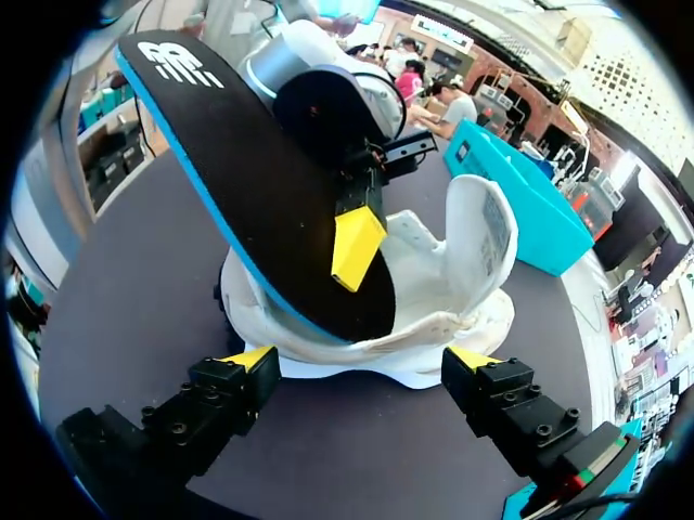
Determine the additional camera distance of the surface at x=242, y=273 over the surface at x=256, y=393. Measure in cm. 2.2 centimetres.
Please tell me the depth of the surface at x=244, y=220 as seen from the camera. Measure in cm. 6.9 centimetres.
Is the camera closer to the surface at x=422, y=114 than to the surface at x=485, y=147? Nope.
